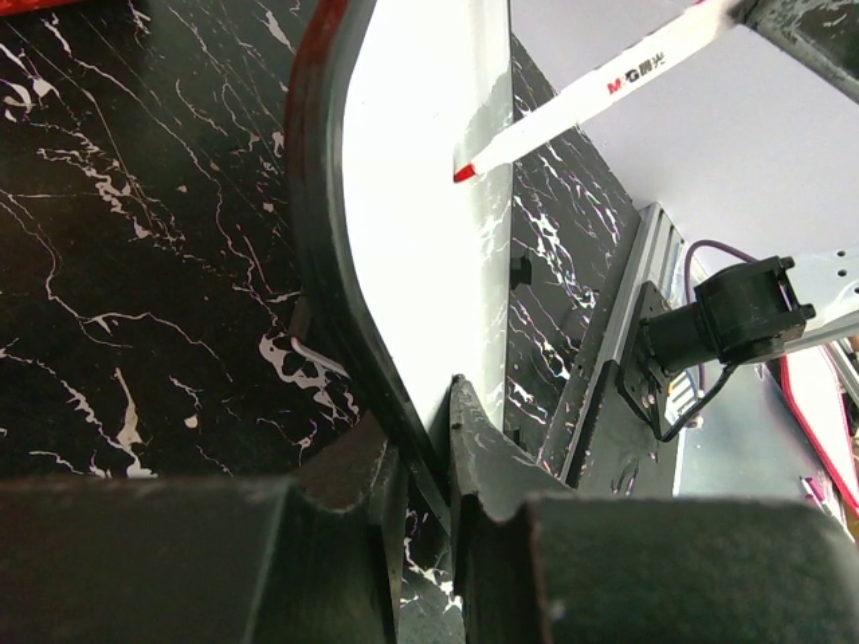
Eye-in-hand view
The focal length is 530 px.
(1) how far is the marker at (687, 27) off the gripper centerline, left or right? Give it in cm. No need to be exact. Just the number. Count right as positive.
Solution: +6
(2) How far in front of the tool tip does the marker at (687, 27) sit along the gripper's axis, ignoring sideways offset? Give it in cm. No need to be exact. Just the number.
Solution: 5
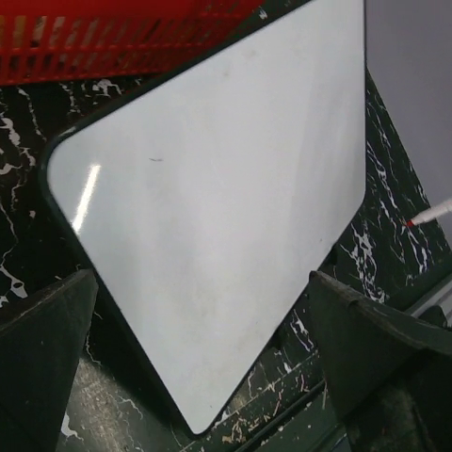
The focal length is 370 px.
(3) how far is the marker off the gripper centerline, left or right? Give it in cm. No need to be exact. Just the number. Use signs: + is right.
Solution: +21
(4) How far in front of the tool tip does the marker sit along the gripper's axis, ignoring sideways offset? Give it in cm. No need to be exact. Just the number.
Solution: 14
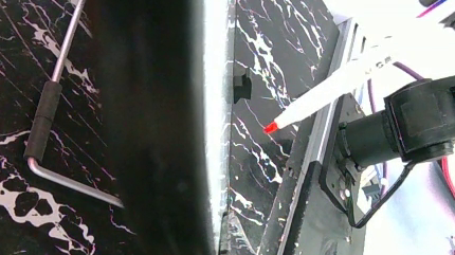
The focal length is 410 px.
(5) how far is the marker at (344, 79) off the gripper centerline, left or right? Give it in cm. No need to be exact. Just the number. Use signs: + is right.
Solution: +5
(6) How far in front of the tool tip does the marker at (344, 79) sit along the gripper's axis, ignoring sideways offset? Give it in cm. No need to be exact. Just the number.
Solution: 5
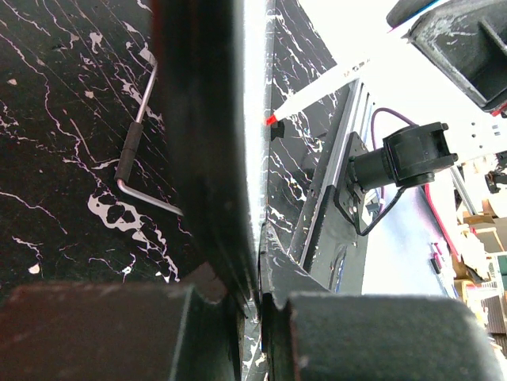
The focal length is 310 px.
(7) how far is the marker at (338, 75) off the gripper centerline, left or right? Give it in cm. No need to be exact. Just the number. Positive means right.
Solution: +4
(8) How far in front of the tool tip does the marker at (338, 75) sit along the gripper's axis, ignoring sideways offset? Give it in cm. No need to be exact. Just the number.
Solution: 7
